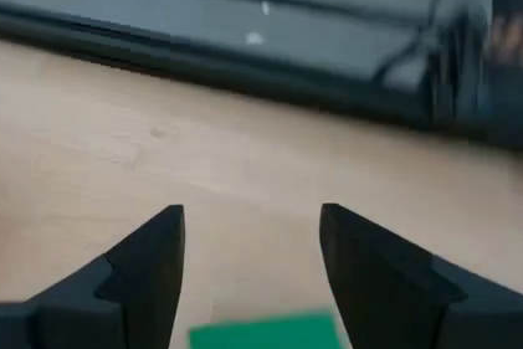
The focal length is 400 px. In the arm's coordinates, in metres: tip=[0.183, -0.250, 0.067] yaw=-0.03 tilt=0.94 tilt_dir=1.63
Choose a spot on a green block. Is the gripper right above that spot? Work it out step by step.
Green block: at (266, 345)
Going straight down, the gripper lands at: (257, 287)
Gap right in the picture ≈ 0.002 m
Gap up in the picture ≈ -0.022 m
Picture right, in the arm's axes = (cos(yaw), sin(yaw)) = (cos(-0.03), sin(-0.03)) = (1.000, -0.030)
Picture up, in the arm's axes = (-sin(yaw), cos(yaw)) = (0.030, 1.000)
Move = gap right × picture right + gap up × picture up = 0.002 × (1.000, -0.030) + (-0.022) × (0.030, 1.000) = (0.001, -0.022) m
Target = tip + move = (0.183, -0.250) + (0.001, -0.022) = (0.184, -0.272) m
Distance to move = √(0.001² + (-0.022)²) = 0.022 m
Lined up (within 0.02 m)? 0.022 ≥ 0.02, so no
